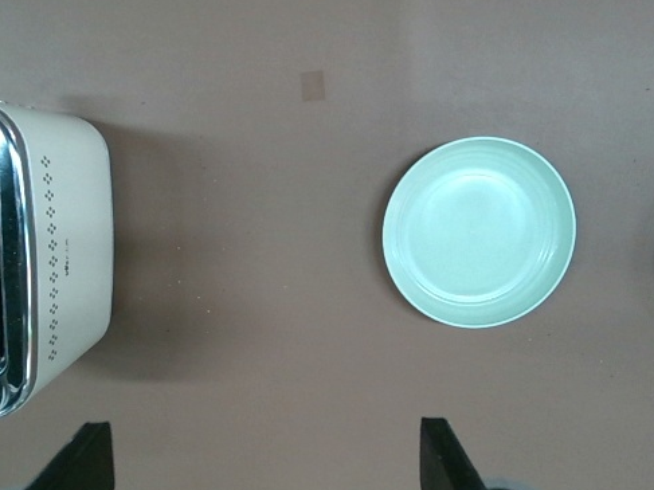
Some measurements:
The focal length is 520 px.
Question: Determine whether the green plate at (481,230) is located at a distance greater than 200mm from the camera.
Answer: Yes

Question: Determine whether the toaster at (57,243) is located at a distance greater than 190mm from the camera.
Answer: Yes

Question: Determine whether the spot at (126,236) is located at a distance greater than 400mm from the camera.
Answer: Yes

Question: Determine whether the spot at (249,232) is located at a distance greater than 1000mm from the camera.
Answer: No

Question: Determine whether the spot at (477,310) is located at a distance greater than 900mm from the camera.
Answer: No

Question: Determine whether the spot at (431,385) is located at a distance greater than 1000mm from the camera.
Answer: No

